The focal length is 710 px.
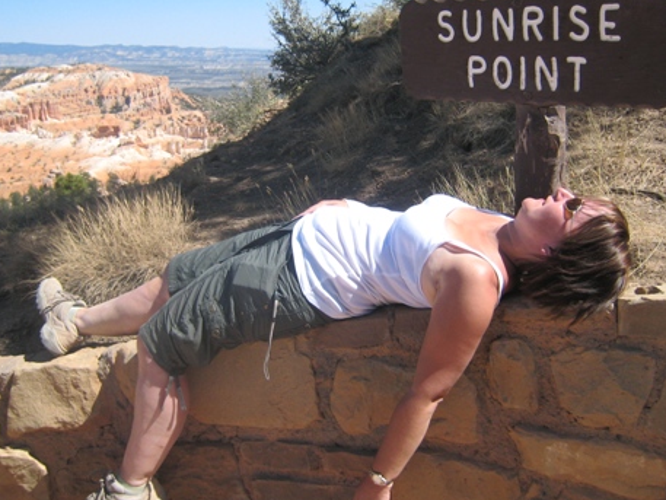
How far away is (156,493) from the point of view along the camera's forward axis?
96.8 inches

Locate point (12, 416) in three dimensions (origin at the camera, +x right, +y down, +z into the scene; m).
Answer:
(-1.19, 0.62, 2.67)

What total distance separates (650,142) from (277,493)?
7.98 feet

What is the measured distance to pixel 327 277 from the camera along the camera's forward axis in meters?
2.12

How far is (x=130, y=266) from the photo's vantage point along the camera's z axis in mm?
4068

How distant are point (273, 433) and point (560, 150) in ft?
4.48

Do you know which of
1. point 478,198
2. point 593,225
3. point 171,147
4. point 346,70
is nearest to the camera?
point 593,225

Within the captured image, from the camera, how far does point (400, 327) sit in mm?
2139

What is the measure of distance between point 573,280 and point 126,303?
1554mm

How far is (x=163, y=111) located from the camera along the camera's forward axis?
77.0 metres

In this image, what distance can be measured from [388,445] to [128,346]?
41.4 inches

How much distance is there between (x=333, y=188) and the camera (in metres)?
4.86

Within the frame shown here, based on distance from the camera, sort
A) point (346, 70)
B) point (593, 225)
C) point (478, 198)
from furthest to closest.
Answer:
point (346, 70)
point (478, 198)
point (593, 225)

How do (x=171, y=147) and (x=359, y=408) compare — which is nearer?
(x=359, y=408)

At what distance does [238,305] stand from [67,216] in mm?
3404

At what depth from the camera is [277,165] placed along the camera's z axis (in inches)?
245

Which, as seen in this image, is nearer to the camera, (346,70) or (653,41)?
(653,41)

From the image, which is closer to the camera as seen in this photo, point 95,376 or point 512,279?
point 512,279

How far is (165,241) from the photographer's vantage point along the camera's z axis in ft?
13.8

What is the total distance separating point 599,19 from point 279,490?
1.83m

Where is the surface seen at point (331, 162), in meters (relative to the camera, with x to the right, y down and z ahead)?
(-0.01, -0.65, 5.28)

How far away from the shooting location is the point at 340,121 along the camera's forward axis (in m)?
5.89

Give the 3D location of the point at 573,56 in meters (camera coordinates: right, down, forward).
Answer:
(0.70, -0.57, 2.06)
